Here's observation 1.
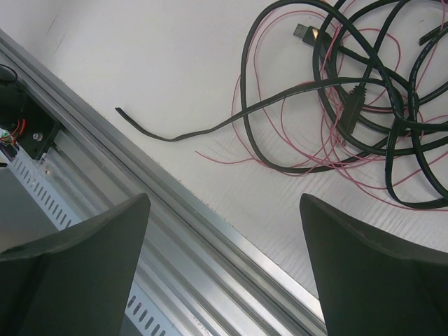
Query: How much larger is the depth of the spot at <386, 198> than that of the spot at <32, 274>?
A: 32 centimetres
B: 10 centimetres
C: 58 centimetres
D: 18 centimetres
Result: D
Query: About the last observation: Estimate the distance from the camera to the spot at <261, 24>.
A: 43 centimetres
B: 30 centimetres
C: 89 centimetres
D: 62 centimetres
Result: B
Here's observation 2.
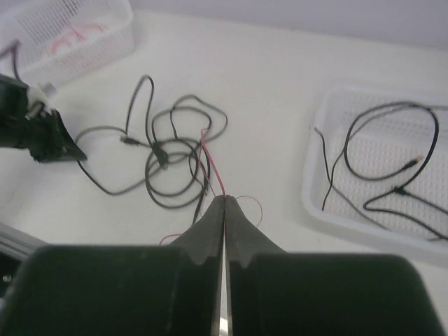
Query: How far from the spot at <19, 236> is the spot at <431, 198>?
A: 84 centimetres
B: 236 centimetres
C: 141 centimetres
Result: A
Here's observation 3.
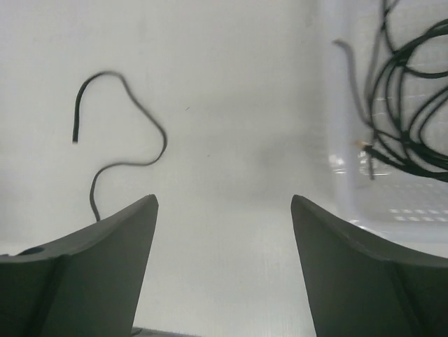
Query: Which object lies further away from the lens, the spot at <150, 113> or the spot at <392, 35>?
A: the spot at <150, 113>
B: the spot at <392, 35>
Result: A
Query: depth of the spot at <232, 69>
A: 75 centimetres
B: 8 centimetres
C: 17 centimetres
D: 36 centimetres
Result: D
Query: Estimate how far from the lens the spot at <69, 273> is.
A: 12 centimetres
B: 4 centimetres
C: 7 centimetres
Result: C
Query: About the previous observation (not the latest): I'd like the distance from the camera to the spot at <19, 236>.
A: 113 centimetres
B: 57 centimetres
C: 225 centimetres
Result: B
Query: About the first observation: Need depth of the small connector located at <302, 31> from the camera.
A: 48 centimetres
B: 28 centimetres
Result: B
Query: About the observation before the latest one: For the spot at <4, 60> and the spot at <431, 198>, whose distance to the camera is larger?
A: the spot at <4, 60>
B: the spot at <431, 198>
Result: A
